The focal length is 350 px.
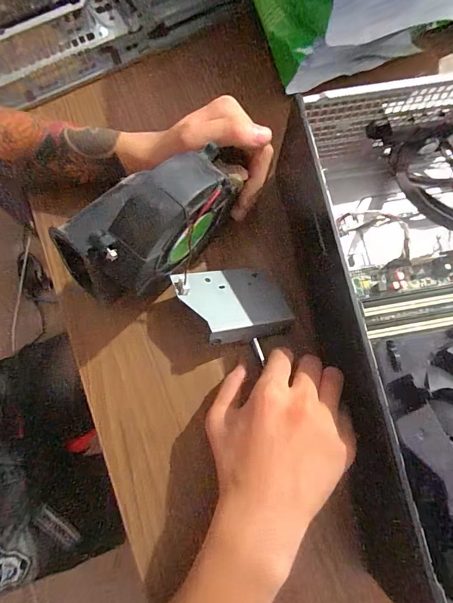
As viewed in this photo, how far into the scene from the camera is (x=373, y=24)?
1.131 feet

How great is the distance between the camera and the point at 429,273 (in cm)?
32.7

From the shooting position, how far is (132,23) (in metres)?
0.383

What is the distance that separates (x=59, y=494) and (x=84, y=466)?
44 millimetres

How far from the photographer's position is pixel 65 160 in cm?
31.8

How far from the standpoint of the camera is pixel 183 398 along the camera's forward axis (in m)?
0.305

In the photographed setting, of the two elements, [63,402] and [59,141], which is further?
[63,402]

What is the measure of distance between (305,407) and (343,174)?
9.73 inches

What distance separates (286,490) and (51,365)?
1.307 feet

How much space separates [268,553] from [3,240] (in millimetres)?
395

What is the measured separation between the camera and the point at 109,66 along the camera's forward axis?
40.2cm

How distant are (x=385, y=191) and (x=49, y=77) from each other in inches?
14.94

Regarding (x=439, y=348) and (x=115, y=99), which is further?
(x=115, y=99)

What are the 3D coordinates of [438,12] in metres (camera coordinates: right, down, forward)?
(0.199, -0.272, 0.332)

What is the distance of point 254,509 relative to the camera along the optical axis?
21.8 centimetres

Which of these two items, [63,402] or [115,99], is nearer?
[115,99]

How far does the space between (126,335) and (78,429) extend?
0.865 ft

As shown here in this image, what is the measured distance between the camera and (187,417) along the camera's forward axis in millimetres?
301

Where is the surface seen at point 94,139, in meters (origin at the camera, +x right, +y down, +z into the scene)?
(-0.114, -0.141, 0.306)

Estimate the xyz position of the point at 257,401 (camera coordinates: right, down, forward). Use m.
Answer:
(0.021, 0.066, 0.234)

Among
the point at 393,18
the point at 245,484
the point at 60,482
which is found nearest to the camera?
the point at 245,484

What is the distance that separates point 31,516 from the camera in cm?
45.6

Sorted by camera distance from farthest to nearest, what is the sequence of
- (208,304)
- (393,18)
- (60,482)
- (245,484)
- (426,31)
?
(60,482) > (426,31) > (393,18) > (208,304) > (245,484)
